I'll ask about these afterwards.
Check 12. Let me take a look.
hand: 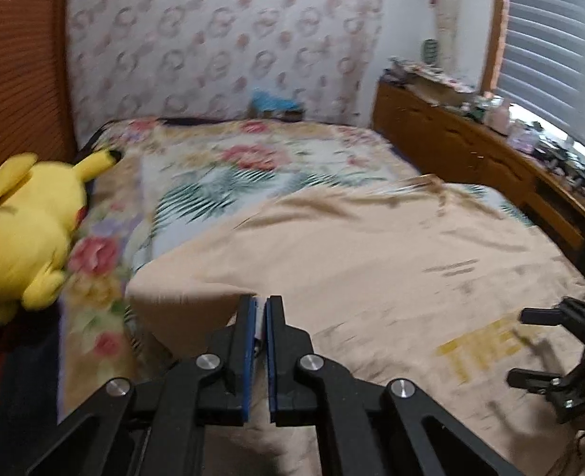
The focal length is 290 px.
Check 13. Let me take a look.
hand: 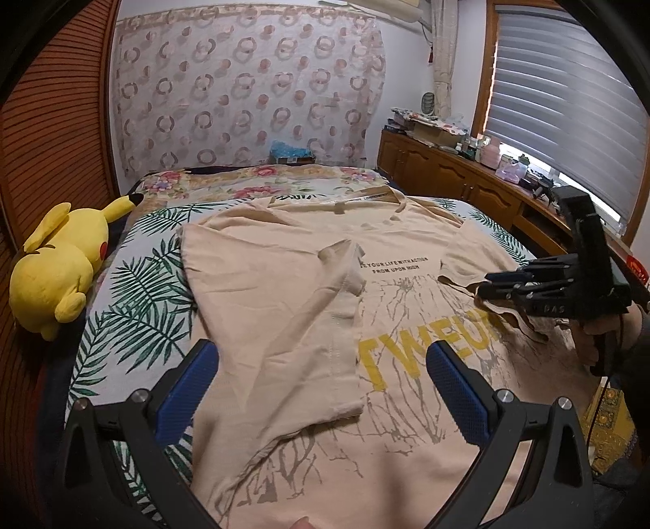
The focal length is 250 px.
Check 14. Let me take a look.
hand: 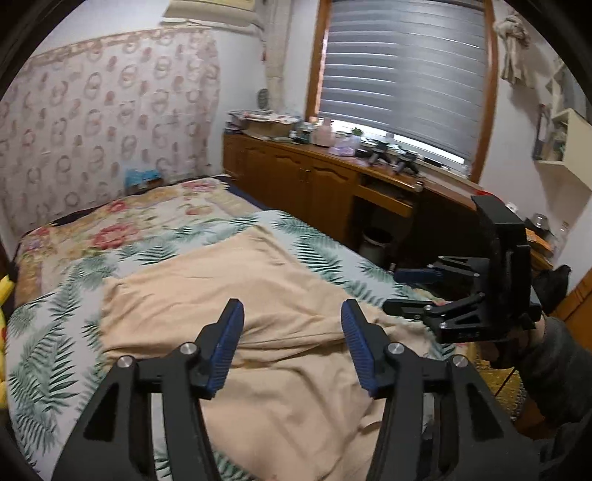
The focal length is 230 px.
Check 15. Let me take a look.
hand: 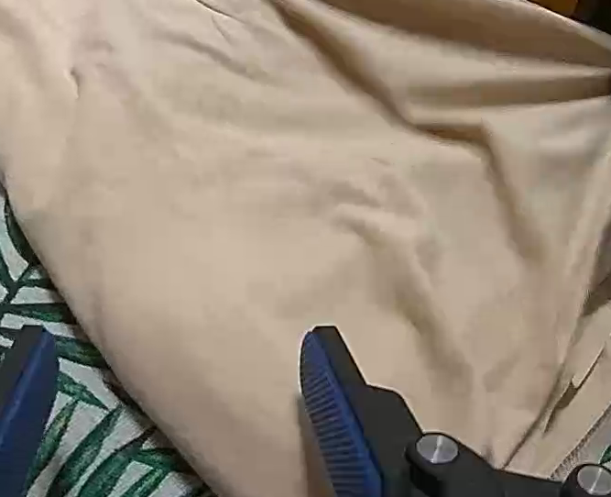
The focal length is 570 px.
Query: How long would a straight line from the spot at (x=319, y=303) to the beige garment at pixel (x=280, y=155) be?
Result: 6 cm.
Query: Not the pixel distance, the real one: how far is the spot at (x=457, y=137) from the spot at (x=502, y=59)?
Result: 5 cm.
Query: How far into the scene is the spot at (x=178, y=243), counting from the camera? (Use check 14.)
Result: 41 cm.
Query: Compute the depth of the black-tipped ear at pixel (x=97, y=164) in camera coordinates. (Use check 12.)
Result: 57 cm.
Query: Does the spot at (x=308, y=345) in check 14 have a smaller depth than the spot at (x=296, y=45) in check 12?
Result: Yes.
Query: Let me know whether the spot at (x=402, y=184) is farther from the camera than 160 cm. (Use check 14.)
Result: No.
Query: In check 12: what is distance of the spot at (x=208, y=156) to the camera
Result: 107 cm.
